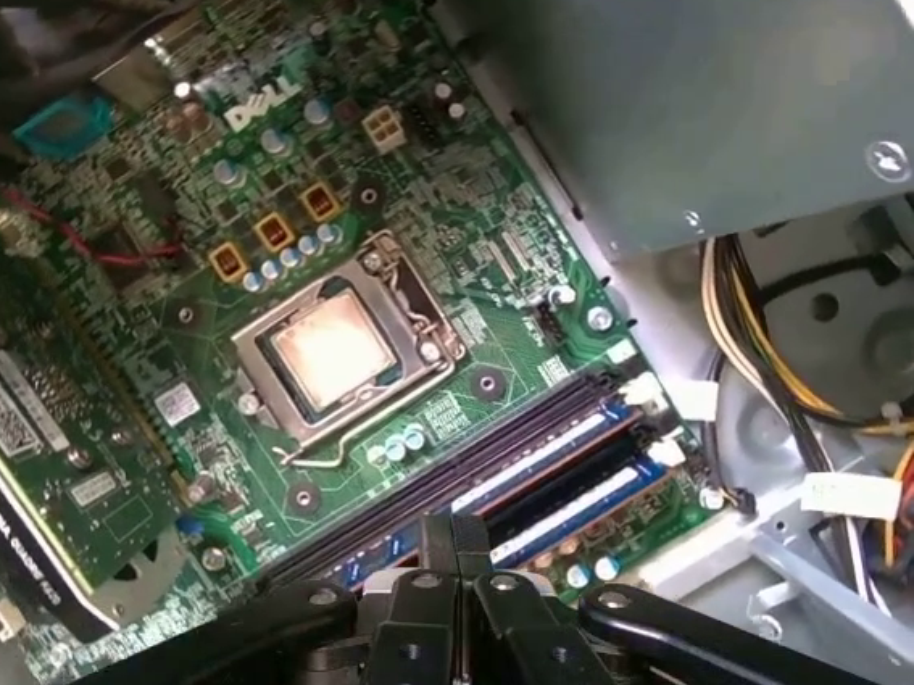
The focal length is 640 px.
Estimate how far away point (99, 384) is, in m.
0.21
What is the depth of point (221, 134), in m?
0.21
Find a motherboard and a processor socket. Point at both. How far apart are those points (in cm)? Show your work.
Motherboard: pixel (299, 319), depth ≈ 21.3 cm
Processor socket: pixel (363, 340), depth ≈ 21.2 cm
Difference across the image ≈ 2.3 cm
Depth difference = 21.3 - 21.2 = 0.1 cm
Total distance = √(difference across the image² + depth difference²) = √(2.3² + 0.1²) = 2.3 cm
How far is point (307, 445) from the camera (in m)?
0.21
